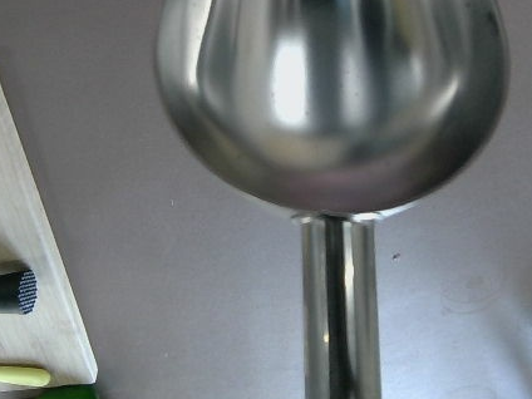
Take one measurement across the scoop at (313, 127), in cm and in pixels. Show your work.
Real size ≈ 7.1 cm
Edges: (177, 127), (492, 127)
Size in pixels = 492 - 177 = 315 px
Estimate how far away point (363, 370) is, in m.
0.104
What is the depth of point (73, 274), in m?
0.466
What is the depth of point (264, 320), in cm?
52.1
